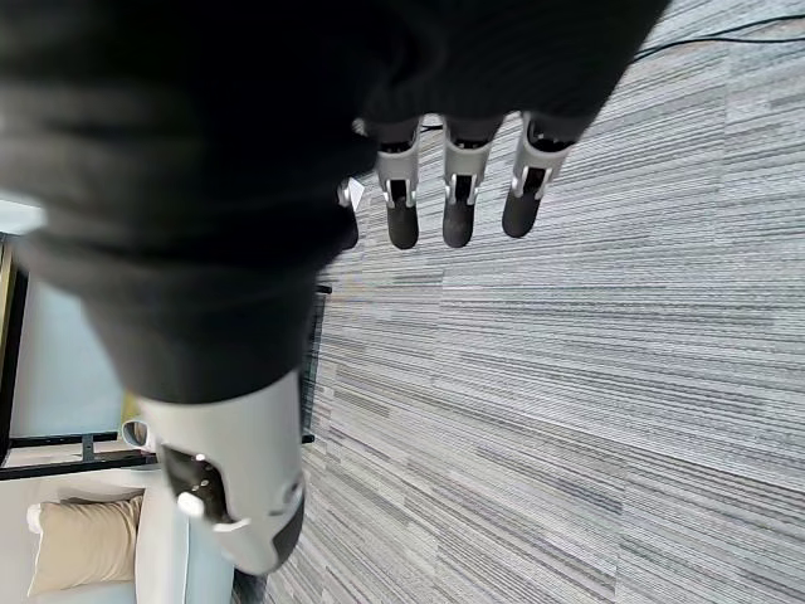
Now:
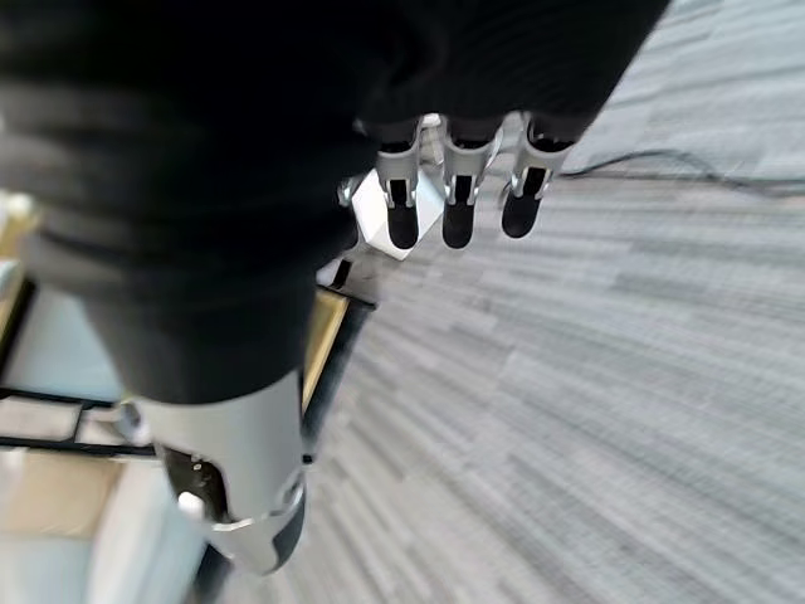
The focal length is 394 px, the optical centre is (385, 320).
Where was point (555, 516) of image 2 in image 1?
[498, 387]
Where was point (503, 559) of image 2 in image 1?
[472, 438]
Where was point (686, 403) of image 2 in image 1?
[561, 262]
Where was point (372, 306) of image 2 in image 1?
[329, 288]
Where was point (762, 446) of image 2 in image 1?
[615, 270]
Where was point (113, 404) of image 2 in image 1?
[119, 431]
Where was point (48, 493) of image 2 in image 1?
[77, 545]
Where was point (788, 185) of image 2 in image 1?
hidden
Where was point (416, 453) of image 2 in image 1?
[391, 390]
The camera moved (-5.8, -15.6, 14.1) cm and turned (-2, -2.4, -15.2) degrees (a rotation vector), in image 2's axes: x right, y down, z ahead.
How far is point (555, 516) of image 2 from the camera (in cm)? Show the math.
Match in image 1: (498, 387)
Lens distortion: small
With the camera's turn undone = (498, 387) rotated by (2, 2.4, 15.2) degrees = (495, 403)
Disparity in y = 403 - 516 = -113 px
Pixels from centre = 403 - 320 = 83 px
Depth = (focal length * move down - pixels from centre * move ahead) / disparity = (394 * (-15.6) - 83 * 14.1) / (-113) = (-6146.4 - 1170.3) / (-113) = -7316.7 / (-113) = 64.7 cm
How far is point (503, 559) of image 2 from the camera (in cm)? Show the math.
Match in image 1: (472, 438)
Lens distortion: small
With the camera's turn undone = (472, 438) rotated by (2, 2.4, 15.2) degrees = (456, 445)
Disparity in y = 445 - 559 = -114 px
Pixels from centre = 445 - 320 = 125 px
Depth = (focal length * move down - pixels from centre * move ahead) / disparity = (394 * (-15.6) - 125 * 14.1) / (-114) = (-6146.4 - 1762.5) / (-114) = -7908.9 / (-114) = 69.4 cm
